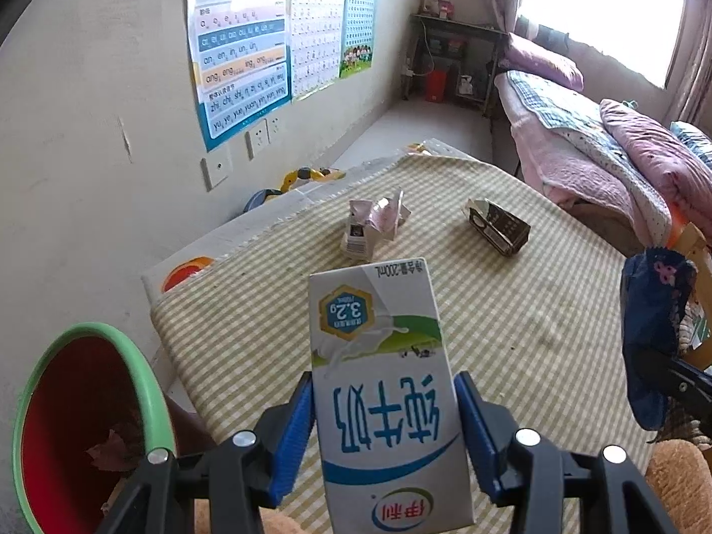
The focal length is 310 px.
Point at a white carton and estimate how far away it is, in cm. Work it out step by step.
Position in the image: (385, 398)
Opposite edges: (316, 410), (454, 391)
Span in pixels = √((454 - 316)² + (410 - 391)²) = 139 px
Physical span ≈ 5.0 cm
Depth = focal length · physical span / span in pixels = 310 · 5.0 / 139 = 11.2 cm
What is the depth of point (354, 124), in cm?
136.9
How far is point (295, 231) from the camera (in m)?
0.337
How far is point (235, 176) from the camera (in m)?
0.705
